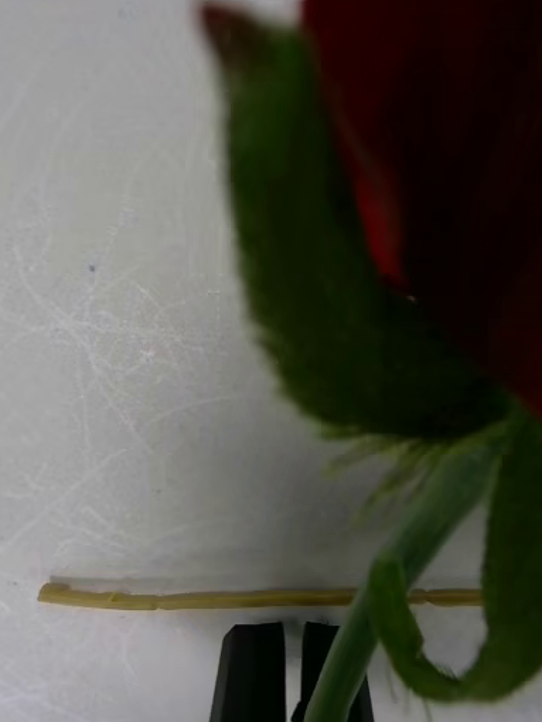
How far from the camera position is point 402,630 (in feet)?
0.32

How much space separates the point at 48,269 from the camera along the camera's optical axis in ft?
0.30

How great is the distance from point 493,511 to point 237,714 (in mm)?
51

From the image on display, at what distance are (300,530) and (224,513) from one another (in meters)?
0.01

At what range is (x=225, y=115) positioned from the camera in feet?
0.27

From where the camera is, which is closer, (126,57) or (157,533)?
(126,57)

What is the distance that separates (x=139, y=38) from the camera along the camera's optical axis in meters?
0.08

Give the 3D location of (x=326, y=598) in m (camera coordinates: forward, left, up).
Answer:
(0.104, -0.010, -0.045)

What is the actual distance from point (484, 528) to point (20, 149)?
9.5 centimetres

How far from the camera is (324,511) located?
0.10 meters

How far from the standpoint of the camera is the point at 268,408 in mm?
94

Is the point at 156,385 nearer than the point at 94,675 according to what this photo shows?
Yes

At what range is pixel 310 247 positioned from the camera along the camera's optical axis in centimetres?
7.7

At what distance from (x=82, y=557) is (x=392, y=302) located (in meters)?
0.08

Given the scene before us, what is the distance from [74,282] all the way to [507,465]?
0.246ft

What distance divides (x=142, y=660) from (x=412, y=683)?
5.5 centimetres

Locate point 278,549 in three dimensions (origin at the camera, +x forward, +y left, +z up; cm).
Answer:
(10.2, -0.1, -3.5)

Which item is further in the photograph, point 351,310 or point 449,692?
point 449,692

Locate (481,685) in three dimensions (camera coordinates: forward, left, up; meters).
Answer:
(0.103, -0.040, -0.062)

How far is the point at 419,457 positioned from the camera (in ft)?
0.28

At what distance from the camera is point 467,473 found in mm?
85
